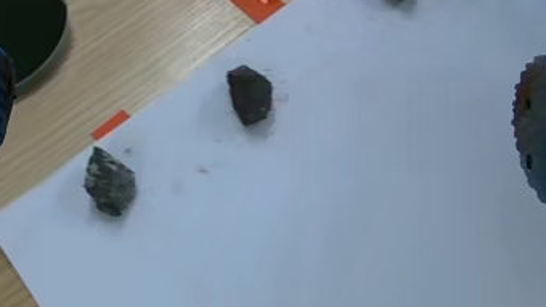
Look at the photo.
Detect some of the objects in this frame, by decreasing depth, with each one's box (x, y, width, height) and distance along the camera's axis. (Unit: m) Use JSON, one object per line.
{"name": "dark rock", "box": [226, 66, 47, 61], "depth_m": 0.286}
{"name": "dark rock", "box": [85, 146, 51, 71], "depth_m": 0.266}

